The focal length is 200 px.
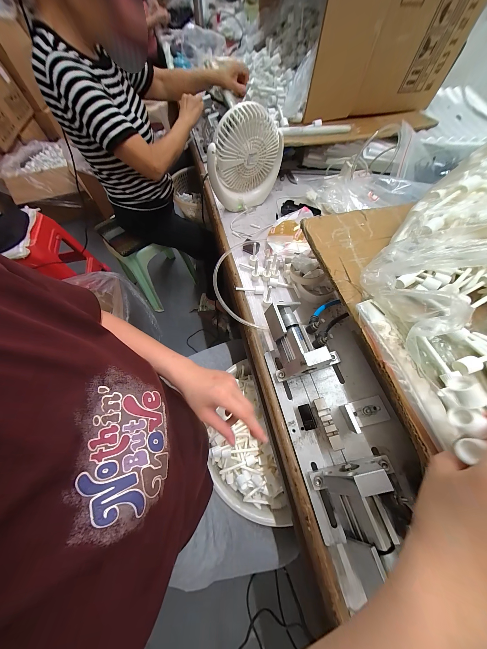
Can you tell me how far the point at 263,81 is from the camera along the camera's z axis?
1.977ft

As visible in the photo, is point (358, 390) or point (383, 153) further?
point (383, 153)

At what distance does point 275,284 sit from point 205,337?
790 millimetres

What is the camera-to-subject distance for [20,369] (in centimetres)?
15.4

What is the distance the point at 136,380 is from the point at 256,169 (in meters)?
0.580

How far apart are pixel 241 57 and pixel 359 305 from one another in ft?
3.628

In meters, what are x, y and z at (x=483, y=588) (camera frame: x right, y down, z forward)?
(0.145, 0.160, 0.124)

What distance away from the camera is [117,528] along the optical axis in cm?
15.9

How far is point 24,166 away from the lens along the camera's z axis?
140.5 cm

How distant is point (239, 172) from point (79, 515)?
2.152 ft

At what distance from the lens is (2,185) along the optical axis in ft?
4.349

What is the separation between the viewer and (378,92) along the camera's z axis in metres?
0.618

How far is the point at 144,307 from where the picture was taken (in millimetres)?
883

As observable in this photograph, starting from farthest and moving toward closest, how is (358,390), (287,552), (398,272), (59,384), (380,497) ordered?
1. (287,552)
2. (358,390)
3. (398,272)
4. (380,497)
5. (59,384)

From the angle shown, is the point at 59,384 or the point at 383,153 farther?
the point at 383,153

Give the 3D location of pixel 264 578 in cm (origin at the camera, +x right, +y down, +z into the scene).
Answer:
(7.5, 93.2, 75.2)

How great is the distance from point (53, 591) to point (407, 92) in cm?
119.3

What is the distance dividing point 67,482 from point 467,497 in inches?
11.11

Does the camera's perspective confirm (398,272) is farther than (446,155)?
No

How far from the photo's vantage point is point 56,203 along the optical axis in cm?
137.3

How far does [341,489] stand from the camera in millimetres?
255

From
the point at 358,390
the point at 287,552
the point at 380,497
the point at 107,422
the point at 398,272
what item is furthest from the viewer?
the point at 287,552

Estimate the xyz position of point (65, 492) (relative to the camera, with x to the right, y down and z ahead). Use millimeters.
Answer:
(-131, 123, 150)
